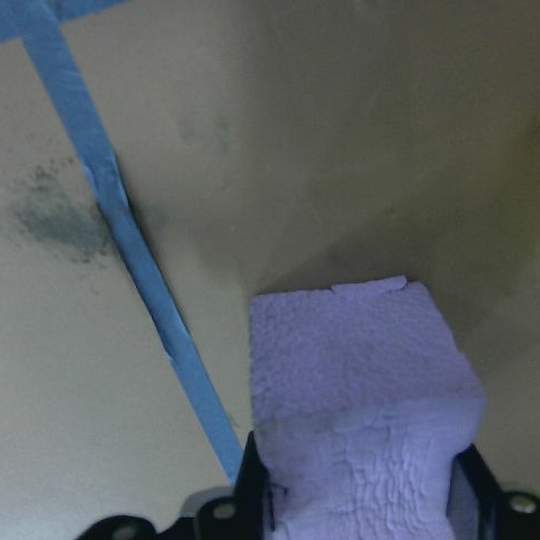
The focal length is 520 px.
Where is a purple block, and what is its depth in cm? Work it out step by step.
Position in the image: (361, 394)
Endpoints: (252, 407), (484, 407)
Size in the image = 484 - 252 = 232 px
True size ≈ 5.6 cm
Depth = focal length · true size / size in the image = 520 · 5.6 / 232 = 12.6 cm
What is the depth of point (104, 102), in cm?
13.9
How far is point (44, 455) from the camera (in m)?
0.193
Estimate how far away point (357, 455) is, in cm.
12.6
